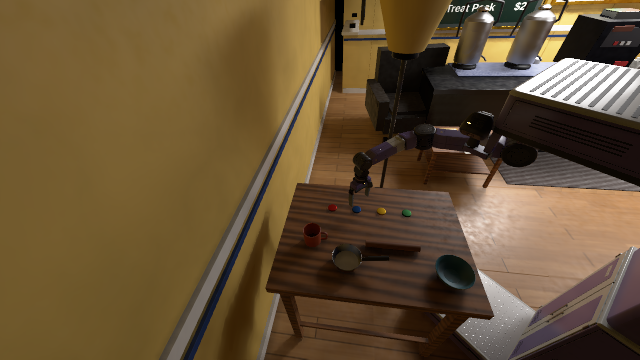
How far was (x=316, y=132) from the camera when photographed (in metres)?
3.39

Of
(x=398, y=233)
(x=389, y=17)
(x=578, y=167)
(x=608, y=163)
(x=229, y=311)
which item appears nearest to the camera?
(x=608, y=163)

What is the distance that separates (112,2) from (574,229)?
3401 millimetres

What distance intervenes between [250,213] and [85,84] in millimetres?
881

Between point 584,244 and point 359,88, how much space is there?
152.13 inches

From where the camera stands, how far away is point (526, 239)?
215.6cm

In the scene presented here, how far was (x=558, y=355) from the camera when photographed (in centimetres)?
100.5

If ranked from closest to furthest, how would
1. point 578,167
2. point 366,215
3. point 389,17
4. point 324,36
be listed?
1. point 366,215
2. point 389,17
3. point 578,167
4. point 324,36

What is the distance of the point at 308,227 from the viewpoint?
1.22m

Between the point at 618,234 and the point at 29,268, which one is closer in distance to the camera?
the point at 29,268

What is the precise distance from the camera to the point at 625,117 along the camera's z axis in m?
0.59

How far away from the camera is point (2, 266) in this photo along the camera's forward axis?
36.8 centimetres

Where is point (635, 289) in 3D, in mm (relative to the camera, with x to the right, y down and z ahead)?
(1085, 376, 815)

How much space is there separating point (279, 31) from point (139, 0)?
116.1cm

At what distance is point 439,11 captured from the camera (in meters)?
1.35

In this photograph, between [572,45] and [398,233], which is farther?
[572,45]

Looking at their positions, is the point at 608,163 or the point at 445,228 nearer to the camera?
the point at 608,163

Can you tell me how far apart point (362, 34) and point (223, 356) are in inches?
181.22

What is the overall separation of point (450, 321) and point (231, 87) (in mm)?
1474

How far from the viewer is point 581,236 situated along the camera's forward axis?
2155 mm

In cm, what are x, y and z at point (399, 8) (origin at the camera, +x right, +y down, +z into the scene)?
(45.2, -97.5, 134.7)

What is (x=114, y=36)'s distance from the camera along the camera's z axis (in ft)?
1.69

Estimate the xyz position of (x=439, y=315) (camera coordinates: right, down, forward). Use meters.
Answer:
(0.787, 0.892, 1.561)
